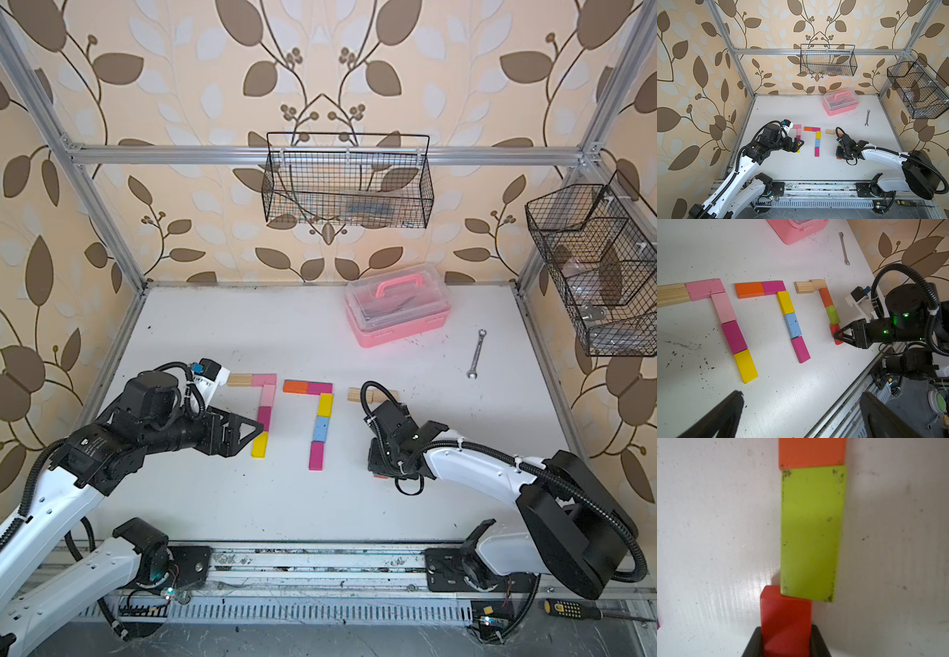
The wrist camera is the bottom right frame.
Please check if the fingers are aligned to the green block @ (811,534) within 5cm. no
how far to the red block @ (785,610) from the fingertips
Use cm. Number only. 2.6
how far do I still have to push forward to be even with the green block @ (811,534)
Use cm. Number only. 0.7
